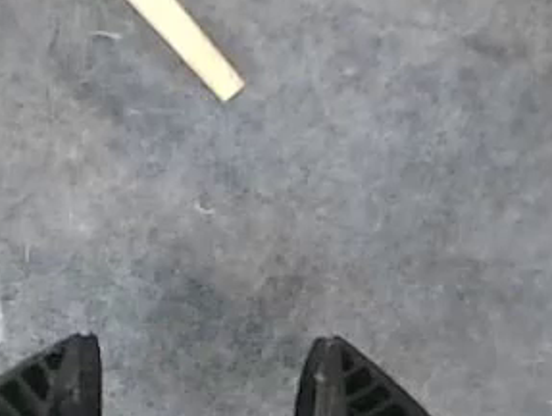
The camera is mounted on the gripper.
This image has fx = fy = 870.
Query: how far between the surface at (239, 145) and the surface at (224, 81)
Result: 1.1 centimeters.
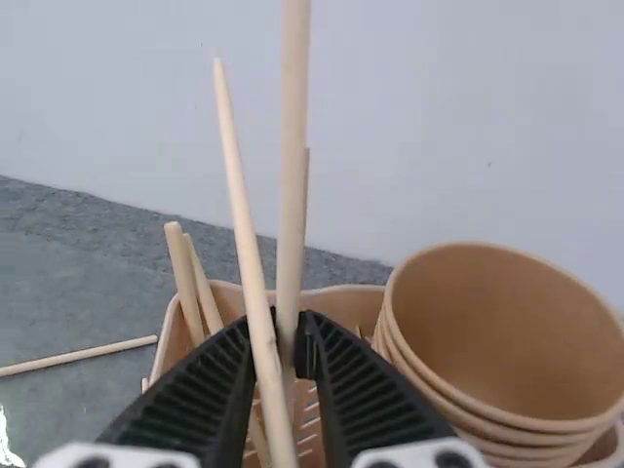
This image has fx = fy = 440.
Query: how far between the surface at (275, 115) and the surface at (392, 152)
Result: 10.3 centimeters.
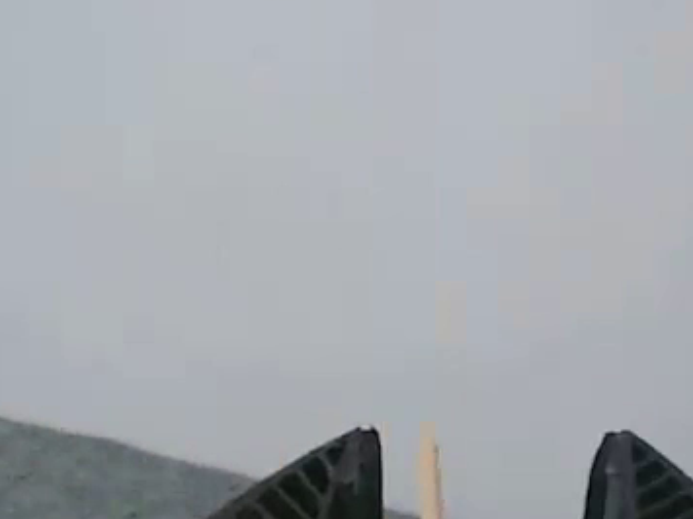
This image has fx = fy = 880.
Query: how far between the surface at (88, 61) and the surface at (163, 184)
Result: 6.7 centimeters.
